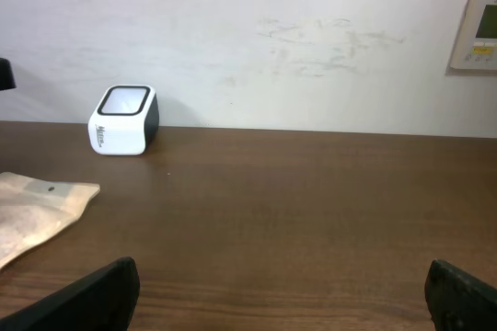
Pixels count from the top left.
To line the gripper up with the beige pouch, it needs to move 32 centimeters left.
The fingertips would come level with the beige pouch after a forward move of 25 centimeters.
